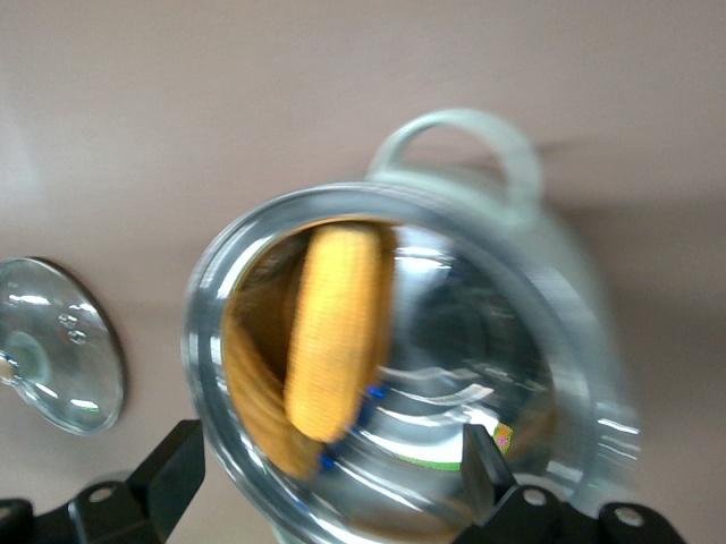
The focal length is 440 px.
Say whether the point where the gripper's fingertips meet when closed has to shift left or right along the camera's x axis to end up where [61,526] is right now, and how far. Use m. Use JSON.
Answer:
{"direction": "left", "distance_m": 0.059}

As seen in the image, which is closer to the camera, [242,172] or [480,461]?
[480,461]

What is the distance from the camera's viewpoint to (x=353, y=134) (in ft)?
1.08

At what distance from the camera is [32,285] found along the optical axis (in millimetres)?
491

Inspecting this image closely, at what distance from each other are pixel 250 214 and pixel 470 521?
0.22 m

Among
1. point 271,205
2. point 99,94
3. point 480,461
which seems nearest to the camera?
point 480,461

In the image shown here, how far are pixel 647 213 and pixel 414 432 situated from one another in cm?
21.2

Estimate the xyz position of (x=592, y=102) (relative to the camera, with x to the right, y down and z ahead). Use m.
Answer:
(0.140, -0.106, 0.269)

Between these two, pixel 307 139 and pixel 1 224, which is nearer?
pixel 307 139

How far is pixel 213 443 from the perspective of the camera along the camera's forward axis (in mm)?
288

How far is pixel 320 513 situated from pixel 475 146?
0.867ft

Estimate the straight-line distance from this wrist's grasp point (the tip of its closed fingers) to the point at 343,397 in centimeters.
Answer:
10.0

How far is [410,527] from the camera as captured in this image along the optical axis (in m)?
0.27

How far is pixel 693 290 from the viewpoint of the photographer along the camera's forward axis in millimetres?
276

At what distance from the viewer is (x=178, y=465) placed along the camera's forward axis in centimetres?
12.9

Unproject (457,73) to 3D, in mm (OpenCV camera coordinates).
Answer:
(61, -134, 292)

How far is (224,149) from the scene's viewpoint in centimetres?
37.5

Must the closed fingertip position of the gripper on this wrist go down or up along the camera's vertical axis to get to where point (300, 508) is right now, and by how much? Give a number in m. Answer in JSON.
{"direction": "down", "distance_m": 0.092}

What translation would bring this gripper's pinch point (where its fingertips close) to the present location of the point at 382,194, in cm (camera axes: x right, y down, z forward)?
(1.9, -9.7, 4.1)

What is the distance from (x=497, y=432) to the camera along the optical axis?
0.965ft

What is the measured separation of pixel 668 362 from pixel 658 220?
3.85 inches

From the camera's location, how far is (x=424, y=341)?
0.31 m

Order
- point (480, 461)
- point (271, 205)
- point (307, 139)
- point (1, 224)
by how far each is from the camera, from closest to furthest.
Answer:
point (480, 461), point (271, 205), point (307, 139), point (1, 224)

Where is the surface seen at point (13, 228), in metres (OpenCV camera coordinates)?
(-0.422, -0.054, 0.520)

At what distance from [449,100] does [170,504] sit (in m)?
0.28

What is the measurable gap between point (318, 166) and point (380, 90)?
75 millimetres

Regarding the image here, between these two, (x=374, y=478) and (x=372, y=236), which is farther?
(x=374, y=478)
